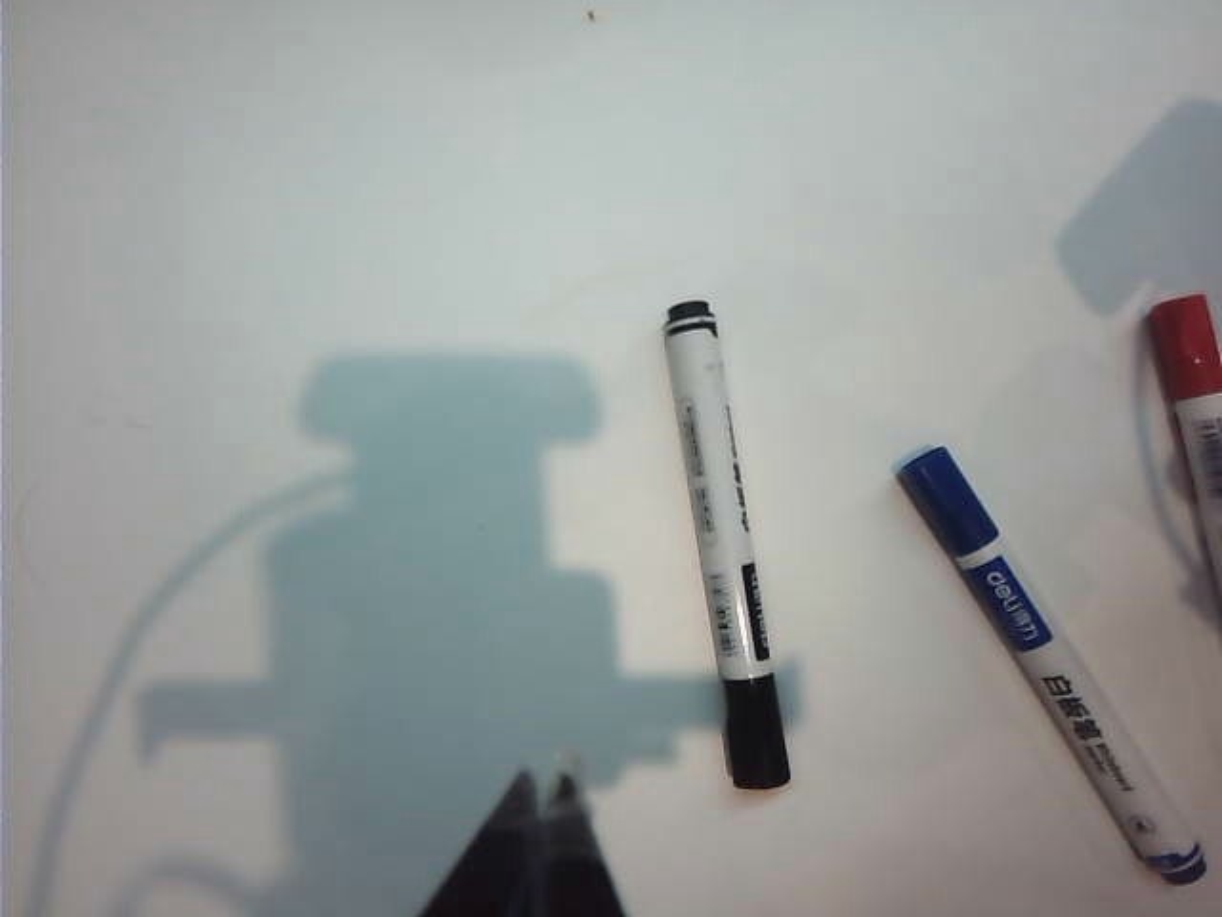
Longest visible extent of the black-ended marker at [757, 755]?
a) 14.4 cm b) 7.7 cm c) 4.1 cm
a

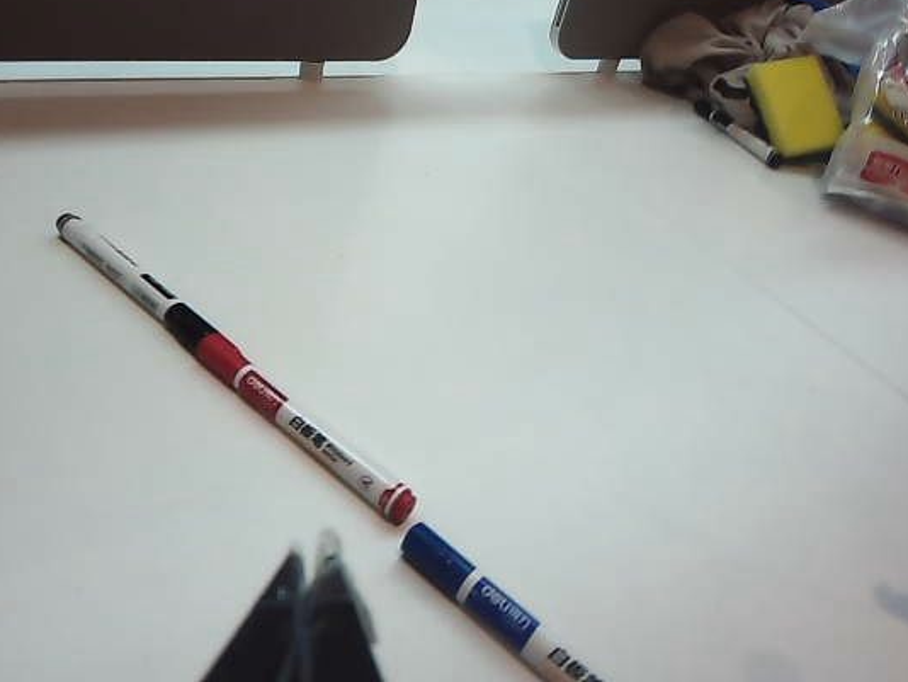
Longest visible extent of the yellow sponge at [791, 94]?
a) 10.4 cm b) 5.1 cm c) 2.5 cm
a

